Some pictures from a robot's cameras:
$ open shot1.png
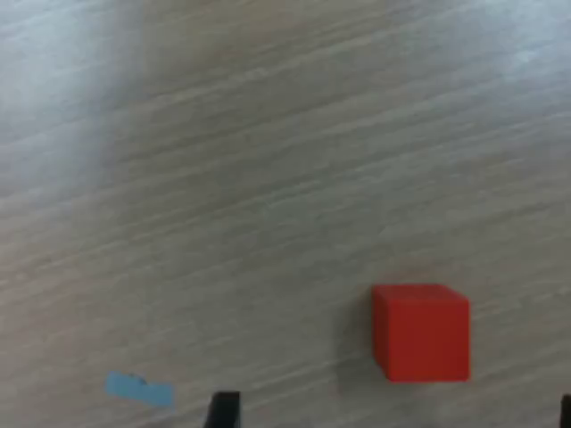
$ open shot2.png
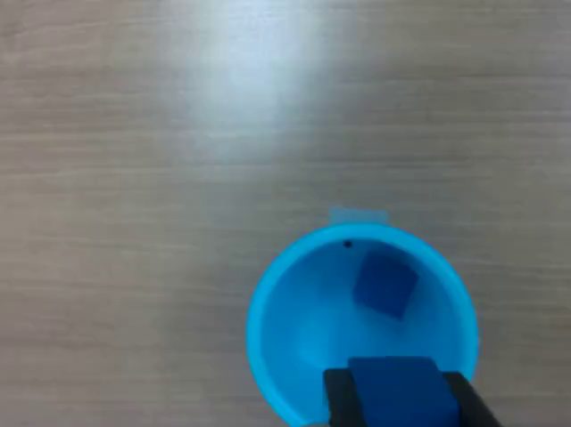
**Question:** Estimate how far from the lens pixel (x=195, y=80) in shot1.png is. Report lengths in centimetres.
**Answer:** 18.5 centimetres.

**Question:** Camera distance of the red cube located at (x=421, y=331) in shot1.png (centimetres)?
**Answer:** 16.6 centimetres.

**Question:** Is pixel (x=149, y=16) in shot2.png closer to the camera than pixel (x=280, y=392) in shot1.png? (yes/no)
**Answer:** No.

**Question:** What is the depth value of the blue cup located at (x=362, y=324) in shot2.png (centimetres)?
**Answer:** 30.6 centimetres.

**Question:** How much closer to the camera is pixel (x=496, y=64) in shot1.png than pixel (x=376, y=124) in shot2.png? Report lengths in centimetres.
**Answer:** 11.7 centimetres.

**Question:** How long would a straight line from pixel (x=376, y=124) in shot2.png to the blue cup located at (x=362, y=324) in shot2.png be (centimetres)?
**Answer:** 11.2 centimetres.

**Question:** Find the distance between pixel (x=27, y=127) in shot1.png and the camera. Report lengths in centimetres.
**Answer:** 18.3 centimetres.

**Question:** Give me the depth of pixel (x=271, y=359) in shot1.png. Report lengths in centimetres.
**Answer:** 19.1 centimetres.

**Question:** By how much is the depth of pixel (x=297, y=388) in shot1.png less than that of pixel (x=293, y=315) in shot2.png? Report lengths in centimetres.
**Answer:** 10.7 centimetres.

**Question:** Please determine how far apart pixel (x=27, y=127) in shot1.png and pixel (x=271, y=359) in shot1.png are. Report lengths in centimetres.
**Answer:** 11.3 centimetres.

